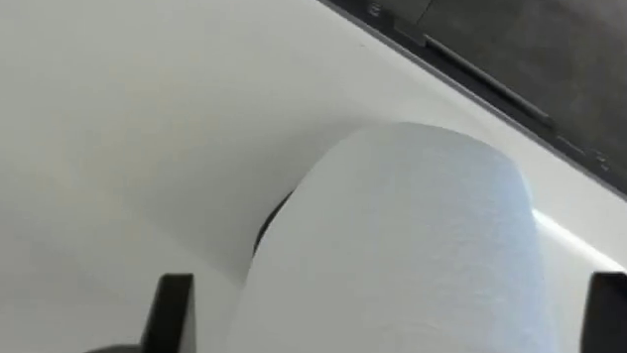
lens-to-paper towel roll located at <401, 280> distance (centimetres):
32.1
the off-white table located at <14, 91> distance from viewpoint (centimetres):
51.5
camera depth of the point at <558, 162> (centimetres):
50.1
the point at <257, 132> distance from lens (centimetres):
51.1
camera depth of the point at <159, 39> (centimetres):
49.7
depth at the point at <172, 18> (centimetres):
49.2
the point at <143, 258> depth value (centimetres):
54.6
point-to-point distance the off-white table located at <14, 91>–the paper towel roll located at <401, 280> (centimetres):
33.8
